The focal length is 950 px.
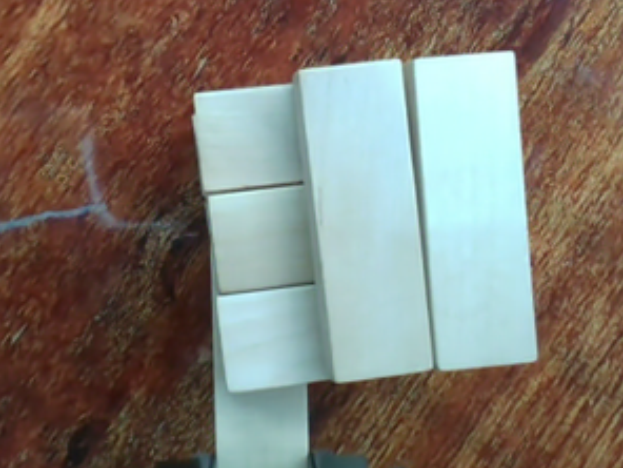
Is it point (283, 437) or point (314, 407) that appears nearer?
point (283, 437)

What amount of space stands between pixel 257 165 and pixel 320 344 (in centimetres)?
4.8

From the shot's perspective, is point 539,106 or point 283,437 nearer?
point 283,437

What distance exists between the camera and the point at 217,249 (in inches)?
9.45

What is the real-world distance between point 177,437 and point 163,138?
0.339 feet

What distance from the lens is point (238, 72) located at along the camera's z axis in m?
0.326

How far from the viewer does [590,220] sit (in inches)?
13.48

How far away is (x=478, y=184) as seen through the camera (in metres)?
0.230

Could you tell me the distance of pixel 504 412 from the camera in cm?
34.2

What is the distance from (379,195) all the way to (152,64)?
12.8 centimetres

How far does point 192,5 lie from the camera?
324 millimetres

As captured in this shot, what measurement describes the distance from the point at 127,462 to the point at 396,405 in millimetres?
96

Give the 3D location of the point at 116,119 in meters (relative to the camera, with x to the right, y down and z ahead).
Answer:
(-0.067, -0.039, 0.323)

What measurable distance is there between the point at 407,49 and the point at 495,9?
0.113ft

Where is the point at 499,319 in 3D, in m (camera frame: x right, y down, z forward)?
(0.045, 0.021, 0.233)

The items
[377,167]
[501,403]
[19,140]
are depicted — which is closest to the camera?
[377,167]

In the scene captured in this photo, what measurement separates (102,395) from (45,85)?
10.7cm

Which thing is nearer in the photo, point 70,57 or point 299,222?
point 299,222

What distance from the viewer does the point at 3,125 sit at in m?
0.318

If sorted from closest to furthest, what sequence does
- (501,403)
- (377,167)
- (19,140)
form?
1. (377,167)
2. (19,140)
3. (501,403)

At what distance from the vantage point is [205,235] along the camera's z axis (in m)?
0.328

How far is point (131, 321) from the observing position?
326 mm

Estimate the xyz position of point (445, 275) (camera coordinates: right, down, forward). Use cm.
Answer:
(3.2, 1.0, 23.1)
